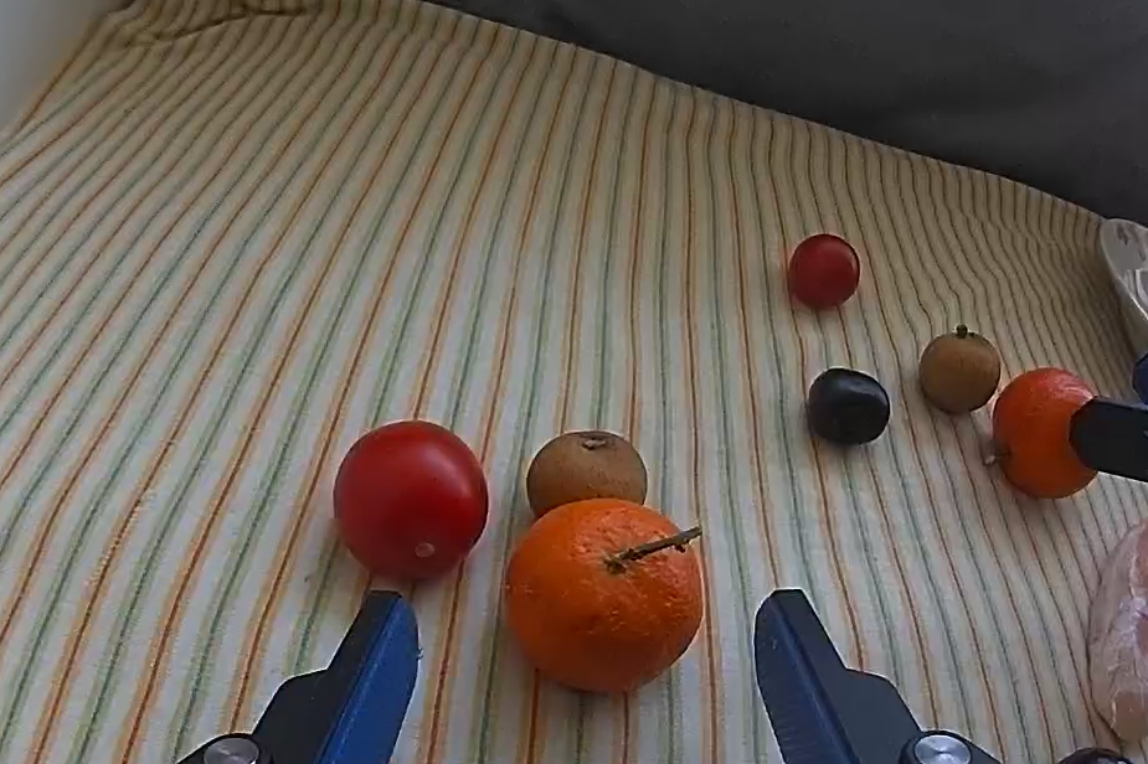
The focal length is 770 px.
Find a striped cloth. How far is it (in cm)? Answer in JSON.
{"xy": [40, 524], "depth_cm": 13.2}
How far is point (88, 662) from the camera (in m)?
0.118
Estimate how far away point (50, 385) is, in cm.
15.6
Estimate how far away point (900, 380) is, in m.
0.235
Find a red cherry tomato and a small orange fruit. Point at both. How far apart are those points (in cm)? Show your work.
Red cherry tomato: at (412, 501), depth ≈ 14.0 cm
Small orange fruit: at (605, 602), depth ≈ 12.7 cm
Offset across the image ≈ 3.9 cm
Depth offset = 14.0 - 12.7 = 1.3 cm
Straight-line distance = √(offset across the image² + depth offset²) = √(3.9² + 1.3²) = 4.1 cm
